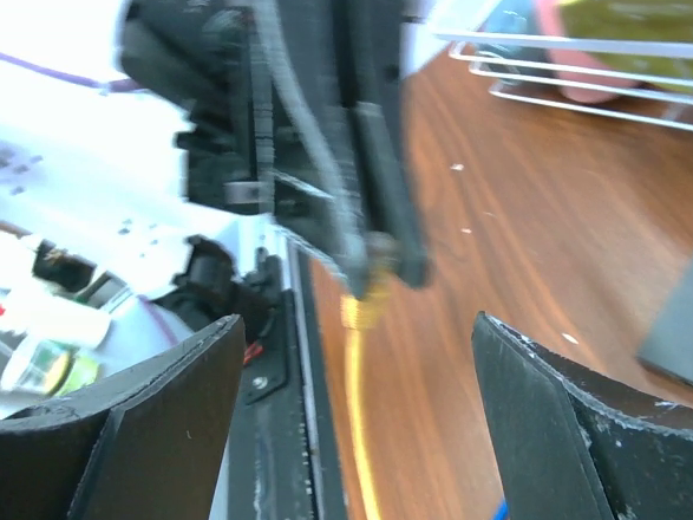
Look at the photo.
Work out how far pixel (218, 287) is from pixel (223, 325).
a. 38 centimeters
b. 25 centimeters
a
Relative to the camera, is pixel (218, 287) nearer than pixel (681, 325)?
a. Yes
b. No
b
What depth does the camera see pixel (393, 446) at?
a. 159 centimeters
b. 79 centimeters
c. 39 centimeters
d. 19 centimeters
c
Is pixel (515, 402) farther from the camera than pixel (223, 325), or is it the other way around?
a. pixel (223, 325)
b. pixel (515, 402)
a
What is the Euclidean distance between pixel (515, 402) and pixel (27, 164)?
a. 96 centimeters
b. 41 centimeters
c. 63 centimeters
b
